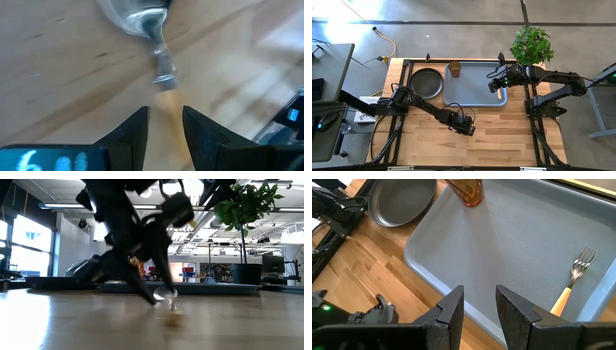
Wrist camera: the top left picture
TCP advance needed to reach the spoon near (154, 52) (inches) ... 0.2
